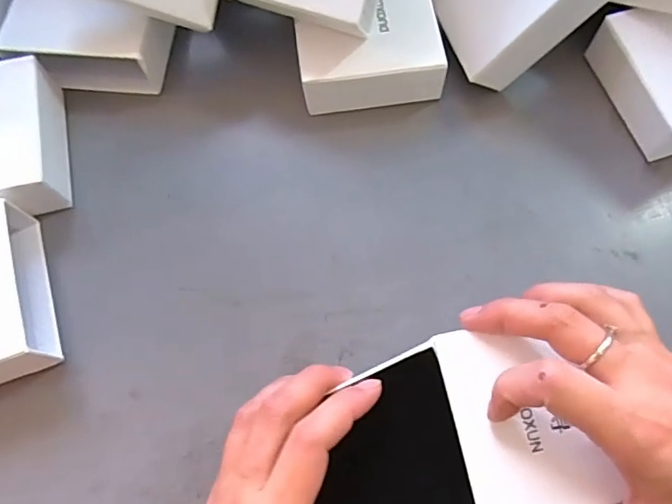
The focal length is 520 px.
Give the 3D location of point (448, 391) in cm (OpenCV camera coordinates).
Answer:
(5.4, 6.8, 24.7)

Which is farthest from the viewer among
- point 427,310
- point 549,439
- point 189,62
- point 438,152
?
point 189,62

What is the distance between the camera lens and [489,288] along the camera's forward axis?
30.5 centimetres

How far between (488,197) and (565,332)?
12.4 cm

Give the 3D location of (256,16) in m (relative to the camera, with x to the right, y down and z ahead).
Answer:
(-0.056, -0.168, 0.375)

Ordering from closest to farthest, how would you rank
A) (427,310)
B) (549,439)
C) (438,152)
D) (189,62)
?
(549,439) < (427,310) < (438,152) < (189,62)

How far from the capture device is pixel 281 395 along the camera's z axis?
0.236 metres

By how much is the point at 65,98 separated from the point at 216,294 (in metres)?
0.184

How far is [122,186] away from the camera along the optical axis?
339 mm

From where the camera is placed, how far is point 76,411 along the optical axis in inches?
11.60

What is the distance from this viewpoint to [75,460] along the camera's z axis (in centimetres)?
28.6

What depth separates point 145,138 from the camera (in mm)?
353

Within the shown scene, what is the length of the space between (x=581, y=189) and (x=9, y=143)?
35.0cm

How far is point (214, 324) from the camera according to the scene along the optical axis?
302 millimetres

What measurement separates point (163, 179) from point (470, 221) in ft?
0.649

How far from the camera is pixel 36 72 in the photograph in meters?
0.333

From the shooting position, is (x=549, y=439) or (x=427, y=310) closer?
(x=549, y=439)

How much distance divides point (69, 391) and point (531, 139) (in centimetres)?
32.1

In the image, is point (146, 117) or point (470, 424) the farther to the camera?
point (146, 117)

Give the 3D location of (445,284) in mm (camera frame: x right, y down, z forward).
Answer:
(66, 20, 310)

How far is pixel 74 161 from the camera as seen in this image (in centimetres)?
35.1

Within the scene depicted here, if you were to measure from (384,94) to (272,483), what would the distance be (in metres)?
0.241

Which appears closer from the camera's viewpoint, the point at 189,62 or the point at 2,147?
the point at 2,147
